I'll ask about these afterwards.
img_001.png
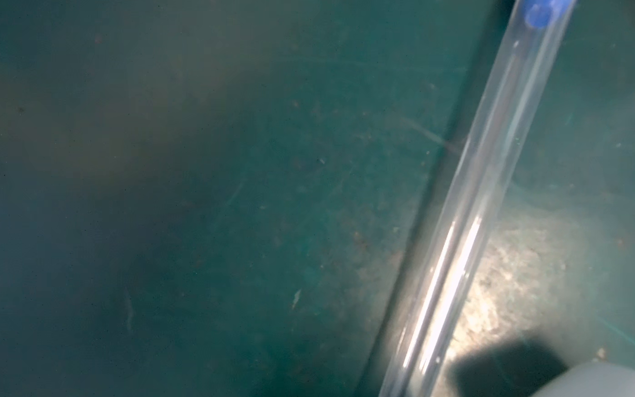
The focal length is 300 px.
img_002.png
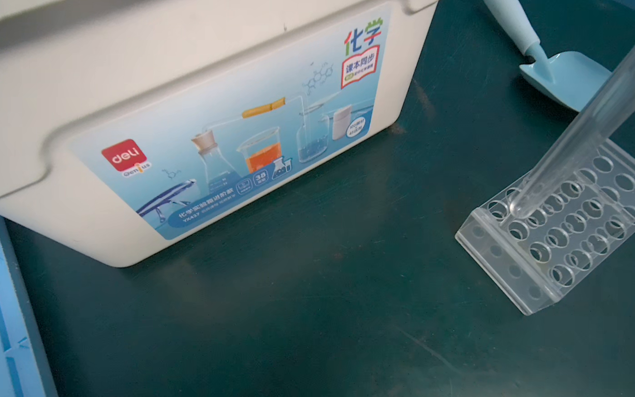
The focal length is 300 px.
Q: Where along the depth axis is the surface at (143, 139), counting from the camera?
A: 155mm.
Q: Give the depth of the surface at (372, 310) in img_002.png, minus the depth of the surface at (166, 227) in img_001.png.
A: 110mm.
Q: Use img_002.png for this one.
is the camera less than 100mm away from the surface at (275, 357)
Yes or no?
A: No.
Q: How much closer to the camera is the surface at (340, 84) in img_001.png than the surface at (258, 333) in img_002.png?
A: 103mm.
